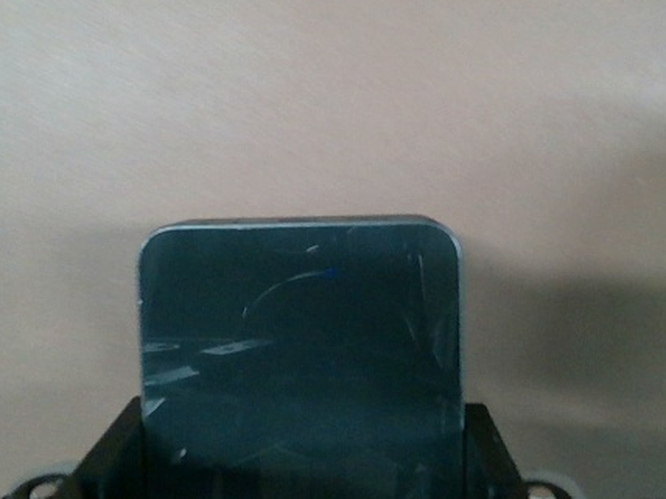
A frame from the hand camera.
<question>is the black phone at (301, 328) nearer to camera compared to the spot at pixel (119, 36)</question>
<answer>Yes</answer>
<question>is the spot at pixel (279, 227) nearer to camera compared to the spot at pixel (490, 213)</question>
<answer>Yes</answer>
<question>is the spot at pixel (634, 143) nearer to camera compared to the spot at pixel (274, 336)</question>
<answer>No</answer>
